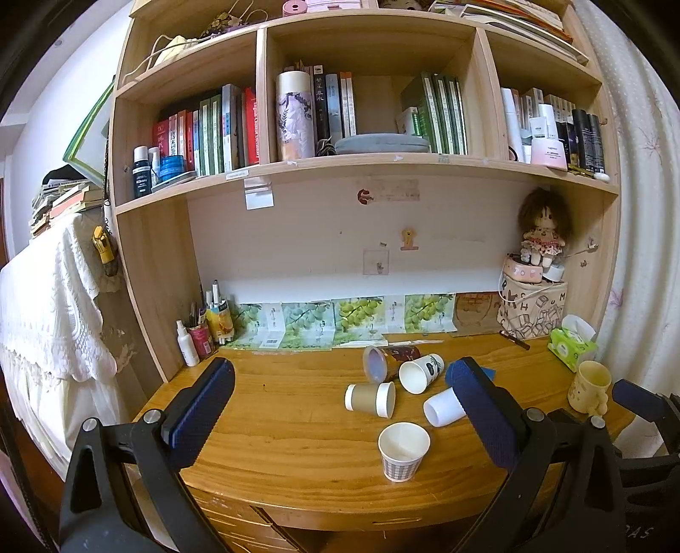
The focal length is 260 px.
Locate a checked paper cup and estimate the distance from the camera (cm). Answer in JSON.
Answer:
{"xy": [403, 451], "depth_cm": 31.2}

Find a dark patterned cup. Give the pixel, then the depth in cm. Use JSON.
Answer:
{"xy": [389, 361], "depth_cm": 50.1}

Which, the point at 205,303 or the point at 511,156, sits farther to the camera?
the point at 205,303

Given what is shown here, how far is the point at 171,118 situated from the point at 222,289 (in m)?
0.525

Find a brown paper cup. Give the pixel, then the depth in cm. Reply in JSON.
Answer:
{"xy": [369, 398], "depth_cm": 42.3}

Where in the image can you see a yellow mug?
[589, 387]

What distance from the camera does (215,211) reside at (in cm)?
67.2

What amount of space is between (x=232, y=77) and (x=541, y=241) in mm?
848

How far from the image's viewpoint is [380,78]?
0.512 metres

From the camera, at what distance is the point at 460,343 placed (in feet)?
2.081

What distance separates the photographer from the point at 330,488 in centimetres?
30.3

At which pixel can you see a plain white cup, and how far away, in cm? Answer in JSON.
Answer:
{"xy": [441, 407], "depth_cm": 38.4}

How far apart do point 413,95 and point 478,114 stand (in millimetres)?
171

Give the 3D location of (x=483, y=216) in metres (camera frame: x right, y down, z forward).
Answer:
(0.396, -0.190, 0.630)

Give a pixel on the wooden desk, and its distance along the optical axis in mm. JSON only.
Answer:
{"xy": [276, 429], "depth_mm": 422}

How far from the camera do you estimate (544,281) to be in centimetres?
57.7

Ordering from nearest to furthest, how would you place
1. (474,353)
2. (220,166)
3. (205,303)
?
(220,166), (474,353), (205,303)

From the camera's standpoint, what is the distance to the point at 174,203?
0.602m

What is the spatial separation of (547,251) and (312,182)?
2.143 ft

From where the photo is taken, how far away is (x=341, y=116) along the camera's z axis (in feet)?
1.454

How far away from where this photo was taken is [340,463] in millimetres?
347

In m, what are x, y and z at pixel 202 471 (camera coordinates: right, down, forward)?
(-0.233, 0.316, 0.312)

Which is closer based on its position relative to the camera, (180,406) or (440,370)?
(180,406)
